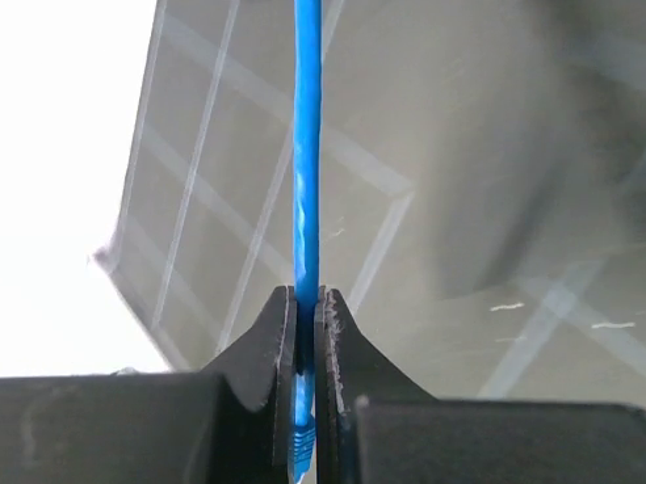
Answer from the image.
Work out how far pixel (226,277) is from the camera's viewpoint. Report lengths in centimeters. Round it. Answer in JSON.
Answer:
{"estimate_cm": 45}
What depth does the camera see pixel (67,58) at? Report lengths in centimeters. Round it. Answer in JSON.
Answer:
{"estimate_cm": 49}
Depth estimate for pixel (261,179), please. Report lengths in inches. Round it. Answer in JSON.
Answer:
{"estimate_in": 16}
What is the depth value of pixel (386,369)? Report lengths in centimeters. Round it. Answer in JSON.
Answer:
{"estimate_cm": 9}
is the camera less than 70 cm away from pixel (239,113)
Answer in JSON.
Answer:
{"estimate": true}
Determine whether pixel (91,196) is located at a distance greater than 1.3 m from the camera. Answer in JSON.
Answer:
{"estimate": false}
